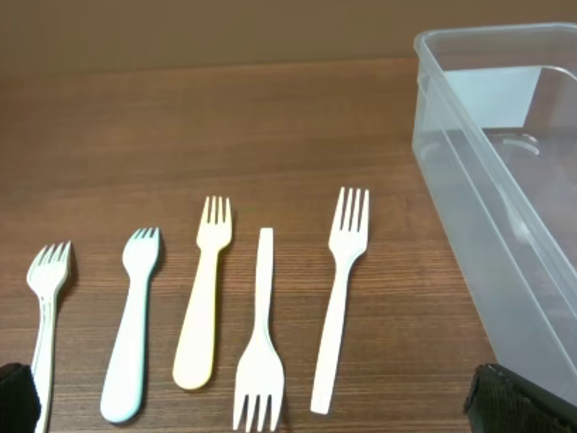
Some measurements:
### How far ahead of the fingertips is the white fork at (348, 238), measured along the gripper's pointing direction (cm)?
About 22.6 cm.

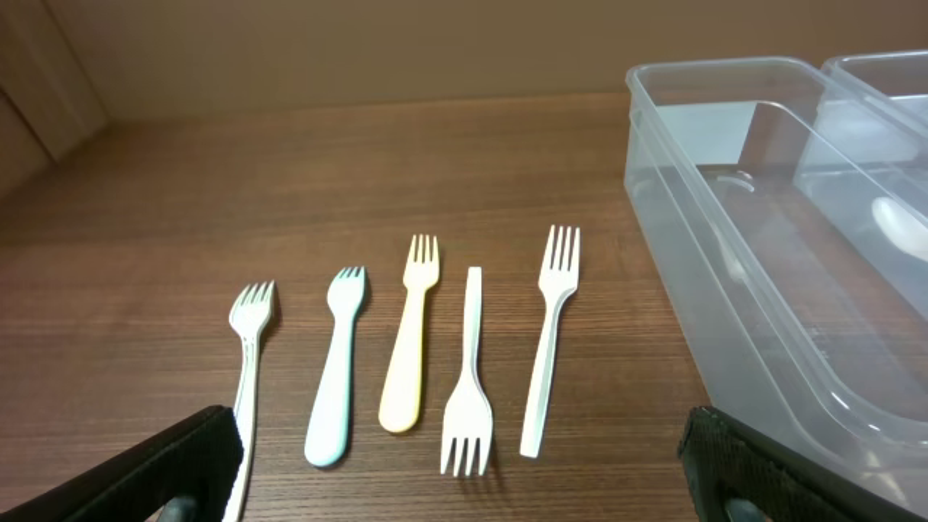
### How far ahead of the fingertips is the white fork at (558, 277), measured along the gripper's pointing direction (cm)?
About 22.6 cm.

